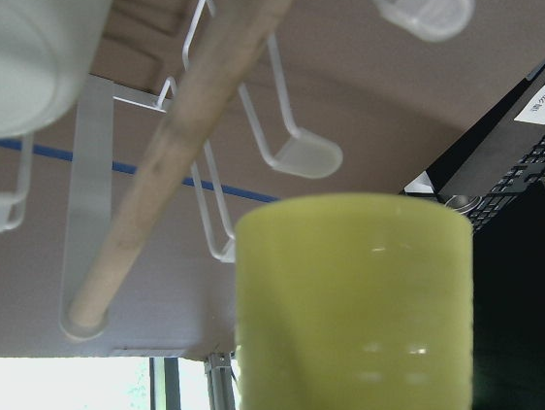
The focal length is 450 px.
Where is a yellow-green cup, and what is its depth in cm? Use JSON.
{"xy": [354, 312], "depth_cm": 9.8}
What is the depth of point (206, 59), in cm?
10.6
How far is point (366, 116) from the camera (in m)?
0.38
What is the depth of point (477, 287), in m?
0.53
